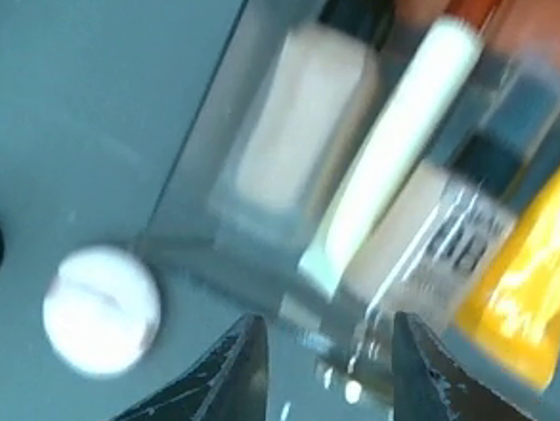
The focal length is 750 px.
Distance of the point at (199, 301) from the lens? No need to be exact. Don't use digits. Thirty-six centimetres.
what's the real distance the point at (199, 301) to the point at (304, 175)
No need to be exact. Don't use digits. Fourteen centimetres.
Along the viewing direction, how far away is the point at (216, 412)? No need to be exact. Don't use digits. Nine centimetres.
What's the z-distance of the point at (304, 175) from the camera? No need to be exact. Don't use digits. Twenty-four centimetres.
Compute the norm of the vector from the point at (140, 108) to the point at (482, 268). No need to be exact. Don't use digits. Twenty-one centimetres.
